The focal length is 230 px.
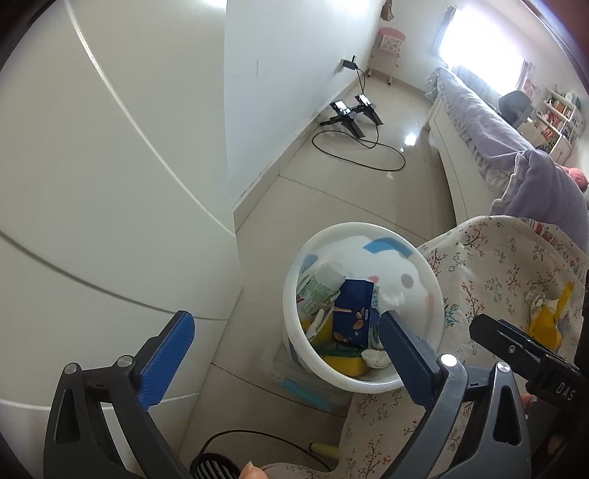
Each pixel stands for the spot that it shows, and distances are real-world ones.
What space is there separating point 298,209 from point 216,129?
19.65 inches

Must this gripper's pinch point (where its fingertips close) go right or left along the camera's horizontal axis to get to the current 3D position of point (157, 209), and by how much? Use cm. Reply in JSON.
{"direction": "left", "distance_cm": 9.1}

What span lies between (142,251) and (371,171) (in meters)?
0.88

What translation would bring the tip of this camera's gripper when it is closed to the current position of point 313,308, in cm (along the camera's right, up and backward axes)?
(3.5, -4.6, -16.3)

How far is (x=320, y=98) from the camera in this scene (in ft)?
2.61

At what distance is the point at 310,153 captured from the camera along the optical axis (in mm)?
824

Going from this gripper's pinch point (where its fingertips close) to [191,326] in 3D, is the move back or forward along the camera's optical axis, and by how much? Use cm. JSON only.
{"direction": "back", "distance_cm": 3.4}

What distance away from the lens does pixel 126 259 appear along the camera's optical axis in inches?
4.68

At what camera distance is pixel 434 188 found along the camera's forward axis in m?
0.86

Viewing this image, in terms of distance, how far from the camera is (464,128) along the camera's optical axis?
59.8 cm

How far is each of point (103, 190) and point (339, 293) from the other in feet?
0.91

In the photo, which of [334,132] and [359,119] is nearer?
[334,132]

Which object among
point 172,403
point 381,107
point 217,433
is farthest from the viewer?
point 381,107

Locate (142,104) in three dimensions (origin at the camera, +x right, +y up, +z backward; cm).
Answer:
(-7.9, 7.8, -8.4)

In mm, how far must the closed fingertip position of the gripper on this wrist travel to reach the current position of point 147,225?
108

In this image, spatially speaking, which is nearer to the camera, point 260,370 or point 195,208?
point 195,208

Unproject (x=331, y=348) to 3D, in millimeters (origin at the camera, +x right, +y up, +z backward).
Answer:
(60, -138, -287)

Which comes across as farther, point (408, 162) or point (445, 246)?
point (408, 162)

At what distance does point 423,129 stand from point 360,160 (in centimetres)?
94.2

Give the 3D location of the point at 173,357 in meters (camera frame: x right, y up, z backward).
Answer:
(-0.047, -0.045, -0.077)

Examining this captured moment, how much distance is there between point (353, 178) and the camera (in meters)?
0.78

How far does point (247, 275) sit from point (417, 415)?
45.7 cm

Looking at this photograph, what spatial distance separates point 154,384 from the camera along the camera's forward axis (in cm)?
6.0

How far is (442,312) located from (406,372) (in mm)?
190

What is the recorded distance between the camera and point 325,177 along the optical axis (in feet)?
2.49

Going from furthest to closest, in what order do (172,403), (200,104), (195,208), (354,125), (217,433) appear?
1. (354,125)
2. (217,433)
3. (172,403)
4. (195,208)
5. (200,104)

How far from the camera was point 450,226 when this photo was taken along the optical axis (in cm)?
73.8
